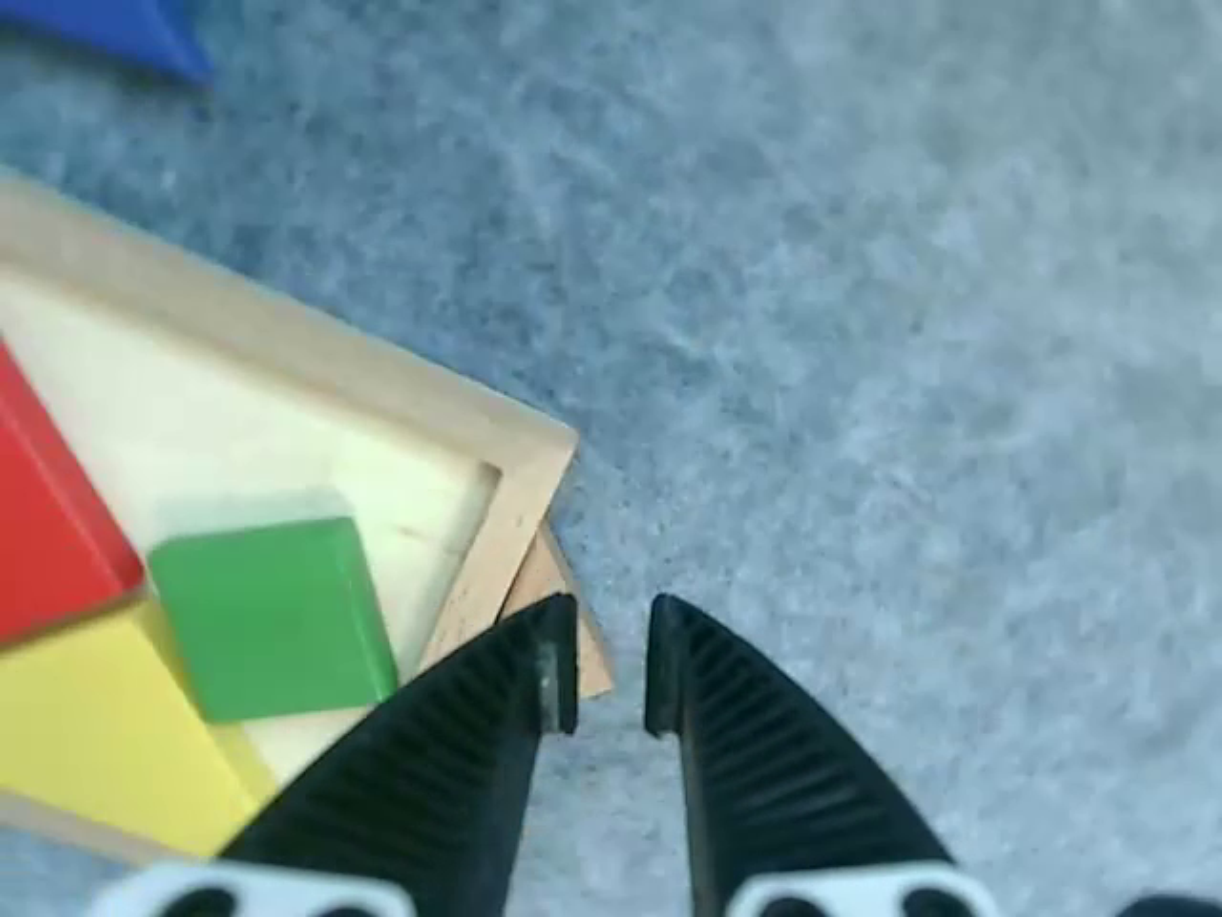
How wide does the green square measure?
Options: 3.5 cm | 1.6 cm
3.5 cm
